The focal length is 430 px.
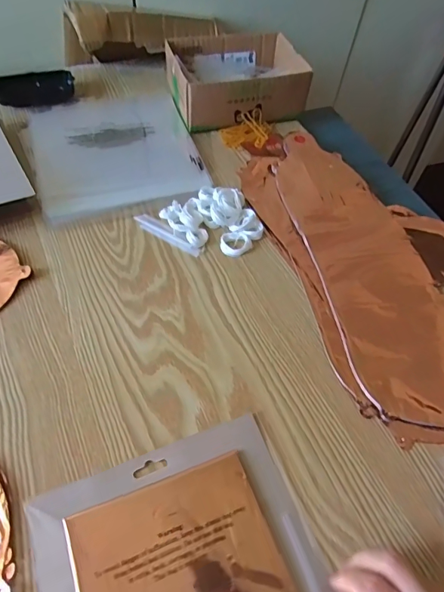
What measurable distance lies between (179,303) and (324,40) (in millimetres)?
738

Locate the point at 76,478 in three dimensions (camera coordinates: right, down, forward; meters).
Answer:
(-0.117, 0.147, 0.343)

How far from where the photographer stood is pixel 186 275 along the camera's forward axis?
0.47 metres

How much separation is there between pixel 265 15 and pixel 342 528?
3.098ft

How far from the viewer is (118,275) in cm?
46.0

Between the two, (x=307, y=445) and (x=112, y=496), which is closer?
(x=112, y=496)

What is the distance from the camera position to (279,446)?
1.203 ft

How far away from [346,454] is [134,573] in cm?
19.3

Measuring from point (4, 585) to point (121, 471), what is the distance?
0.10m

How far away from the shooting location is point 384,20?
1.14 meters

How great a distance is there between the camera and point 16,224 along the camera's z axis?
19.40 inches

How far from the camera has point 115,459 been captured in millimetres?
353

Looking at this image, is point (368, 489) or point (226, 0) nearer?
point (368, 489)

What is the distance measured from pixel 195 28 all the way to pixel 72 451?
0.68 meters

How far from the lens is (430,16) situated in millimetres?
1042

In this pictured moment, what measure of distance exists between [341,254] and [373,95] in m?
1.01

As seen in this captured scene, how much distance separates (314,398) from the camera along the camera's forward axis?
0.40 meters

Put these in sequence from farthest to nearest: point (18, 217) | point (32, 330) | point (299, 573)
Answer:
point (18, 217) → point (32, 330) → point (299, 573)

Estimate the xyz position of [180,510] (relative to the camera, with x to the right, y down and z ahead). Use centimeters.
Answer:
(-3.1, 16.4, 32.6)

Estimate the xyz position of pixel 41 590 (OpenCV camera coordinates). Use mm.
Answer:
(-126, 206, 299)

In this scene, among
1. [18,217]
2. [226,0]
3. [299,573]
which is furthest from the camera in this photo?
[226,0]

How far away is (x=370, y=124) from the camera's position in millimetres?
1345

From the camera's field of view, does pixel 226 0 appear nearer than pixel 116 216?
No
